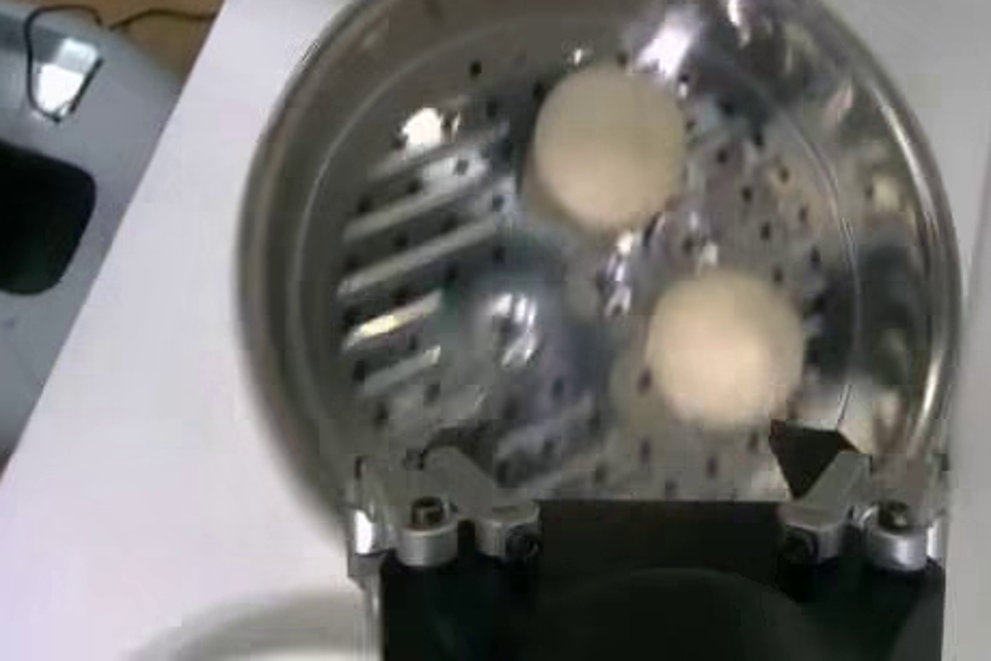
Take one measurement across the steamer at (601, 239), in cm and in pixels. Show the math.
Actual size ≈ 29.0 cm
Opposite edges: (241, 251), (951, 228)
Size in the image = √((951 - 241)² + (251 - 228)²) = 710 px
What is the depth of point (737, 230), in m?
0.370
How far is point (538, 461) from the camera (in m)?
0.332
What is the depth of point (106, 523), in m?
0.415
